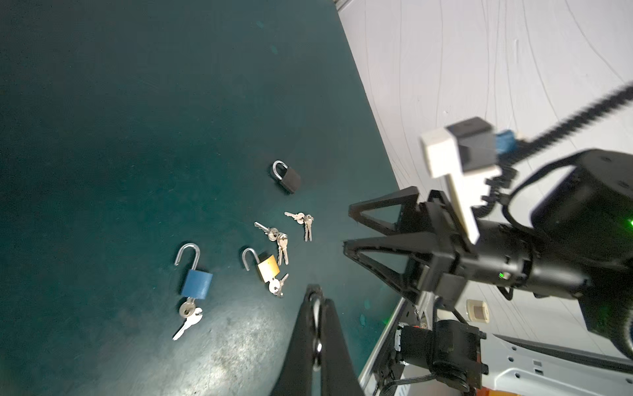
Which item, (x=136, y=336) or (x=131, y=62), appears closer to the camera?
(x=136, y=336)

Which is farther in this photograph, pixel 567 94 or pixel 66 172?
pixel 567 94

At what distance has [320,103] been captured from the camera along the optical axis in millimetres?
456

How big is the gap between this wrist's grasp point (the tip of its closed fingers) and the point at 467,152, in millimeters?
155

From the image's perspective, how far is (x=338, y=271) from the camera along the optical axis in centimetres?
38.8

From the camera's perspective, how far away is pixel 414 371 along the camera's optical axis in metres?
0.413

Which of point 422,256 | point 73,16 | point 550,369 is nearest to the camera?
point 422,256

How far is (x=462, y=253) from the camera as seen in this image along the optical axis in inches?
7.02

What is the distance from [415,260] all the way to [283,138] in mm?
262

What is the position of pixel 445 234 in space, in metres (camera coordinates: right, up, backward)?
(0.117, -0.036, -0.195)

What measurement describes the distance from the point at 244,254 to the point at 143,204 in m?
0.116

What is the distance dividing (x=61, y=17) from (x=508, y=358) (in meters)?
0.689

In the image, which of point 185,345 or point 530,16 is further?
point 530,16

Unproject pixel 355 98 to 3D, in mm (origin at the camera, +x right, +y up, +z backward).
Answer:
(108, 215, -562)

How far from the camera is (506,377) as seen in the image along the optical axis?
0.332 meters

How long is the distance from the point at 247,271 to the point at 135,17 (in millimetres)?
302

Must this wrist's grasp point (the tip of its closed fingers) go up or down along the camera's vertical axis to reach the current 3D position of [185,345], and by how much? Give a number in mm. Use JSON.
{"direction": "down", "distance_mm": 91}

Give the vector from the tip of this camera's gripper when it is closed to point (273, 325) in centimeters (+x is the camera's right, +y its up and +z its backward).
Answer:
(-5.0, -11.2, -19.1)

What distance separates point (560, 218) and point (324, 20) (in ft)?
1.874

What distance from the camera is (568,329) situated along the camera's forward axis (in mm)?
551

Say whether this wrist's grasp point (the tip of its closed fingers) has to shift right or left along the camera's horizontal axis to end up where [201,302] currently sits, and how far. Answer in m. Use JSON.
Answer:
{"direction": "left", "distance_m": 0.116}

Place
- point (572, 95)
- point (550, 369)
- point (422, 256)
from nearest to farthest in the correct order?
point (422, 256), point (550, 369), point (572, 95)

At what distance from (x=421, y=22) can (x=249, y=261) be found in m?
0.632

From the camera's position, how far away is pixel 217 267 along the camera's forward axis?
9.98 inches

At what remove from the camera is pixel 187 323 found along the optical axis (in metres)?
0.221

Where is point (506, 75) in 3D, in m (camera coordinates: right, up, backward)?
(0.415, 0.228, -0.472)

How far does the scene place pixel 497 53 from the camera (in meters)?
0.471
